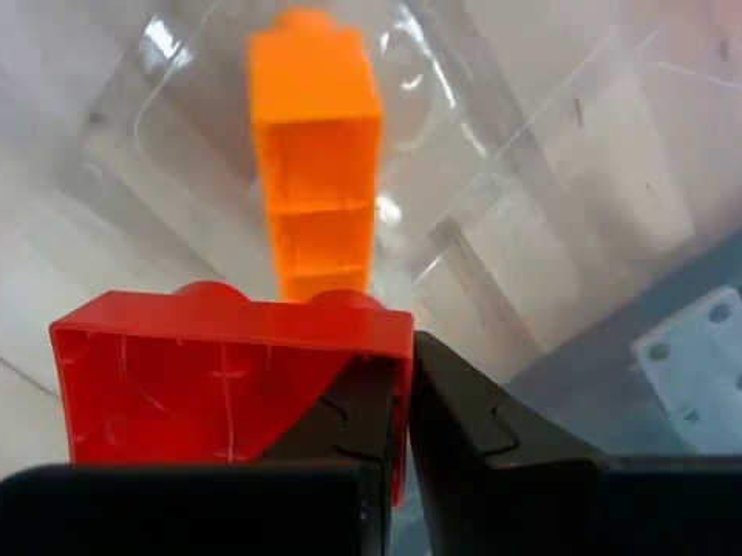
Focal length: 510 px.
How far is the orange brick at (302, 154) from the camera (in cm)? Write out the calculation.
Physical span ~ 3.0 cm
Edges: (257, 160), (381, 145)
Span in the image = sqrt((381 - 257)**2 + (160 - 145)**2) = 125 px
Distance from the camera = focal length * physical span / span in the image = 510 * 3.0 / 125 = 12.2 cm
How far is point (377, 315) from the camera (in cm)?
10.0
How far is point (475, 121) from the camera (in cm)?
19.0
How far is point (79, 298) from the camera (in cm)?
19.8
